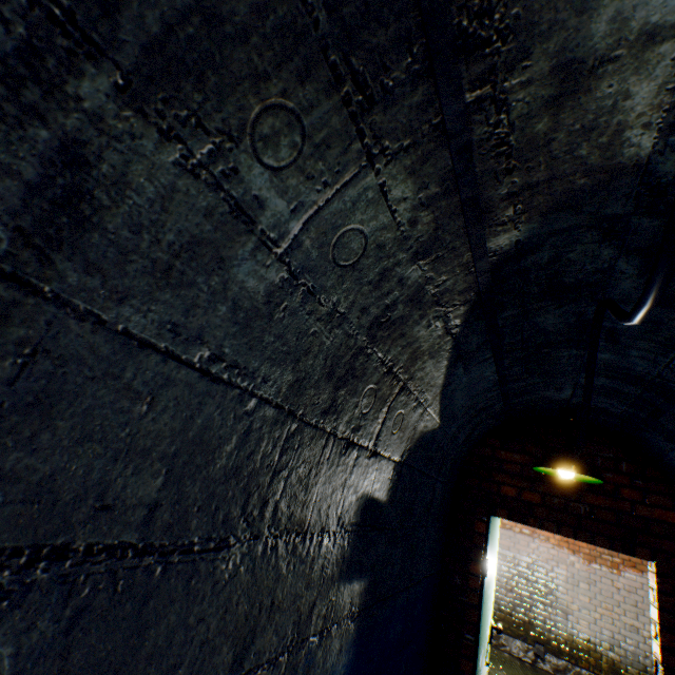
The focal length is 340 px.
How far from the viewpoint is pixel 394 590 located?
190 centimetres

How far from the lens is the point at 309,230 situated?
2.70 ft

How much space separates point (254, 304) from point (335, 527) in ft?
3.14

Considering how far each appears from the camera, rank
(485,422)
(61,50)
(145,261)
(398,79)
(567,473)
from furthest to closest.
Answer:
(485,422)
(567,473)
(398,79)
(145,261)
(61,50)

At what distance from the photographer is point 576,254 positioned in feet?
3.98

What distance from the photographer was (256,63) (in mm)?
575

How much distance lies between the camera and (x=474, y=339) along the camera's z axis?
5.50ft

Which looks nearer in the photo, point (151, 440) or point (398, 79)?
point (151, 440)

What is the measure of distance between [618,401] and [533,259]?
169 cm

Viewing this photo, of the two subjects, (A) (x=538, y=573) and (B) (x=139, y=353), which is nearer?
(B) (x=139, y=353)

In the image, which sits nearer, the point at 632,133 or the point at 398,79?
the point at 398,79

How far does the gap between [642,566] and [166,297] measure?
8.36 meters

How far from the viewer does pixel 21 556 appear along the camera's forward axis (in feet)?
1.60

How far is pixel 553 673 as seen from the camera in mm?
5520

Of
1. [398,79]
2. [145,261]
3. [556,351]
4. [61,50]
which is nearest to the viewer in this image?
[61,50]

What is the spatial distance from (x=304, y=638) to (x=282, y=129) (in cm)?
149

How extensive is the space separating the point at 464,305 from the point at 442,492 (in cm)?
197

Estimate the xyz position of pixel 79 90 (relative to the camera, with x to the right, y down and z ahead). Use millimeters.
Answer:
(-348, -333, 455)

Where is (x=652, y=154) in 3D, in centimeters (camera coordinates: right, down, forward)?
(80, -47, 86)

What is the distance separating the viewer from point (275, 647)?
1.00 meters

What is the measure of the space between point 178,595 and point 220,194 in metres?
0.83

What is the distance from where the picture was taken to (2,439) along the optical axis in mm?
461

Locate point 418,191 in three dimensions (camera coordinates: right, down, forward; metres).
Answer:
(0.22, -0.40, 0.91)
